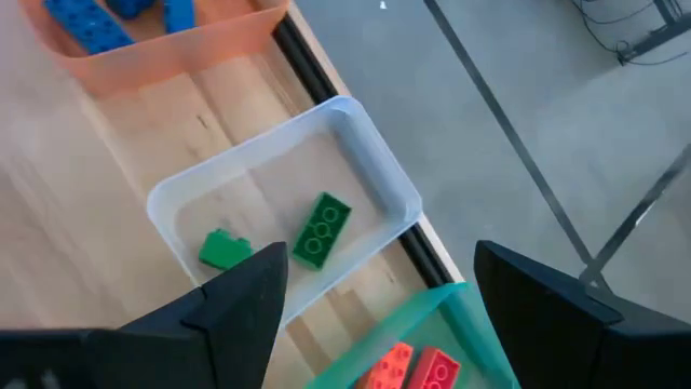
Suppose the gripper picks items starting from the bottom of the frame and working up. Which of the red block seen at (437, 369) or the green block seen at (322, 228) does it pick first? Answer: The red block.
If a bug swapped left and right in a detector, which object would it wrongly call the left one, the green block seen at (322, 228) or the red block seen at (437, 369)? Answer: The red block.
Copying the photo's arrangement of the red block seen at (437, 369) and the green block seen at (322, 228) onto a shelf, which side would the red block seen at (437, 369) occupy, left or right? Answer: Right.
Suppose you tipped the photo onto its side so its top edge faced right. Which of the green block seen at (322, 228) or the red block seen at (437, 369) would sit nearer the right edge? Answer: The green block.
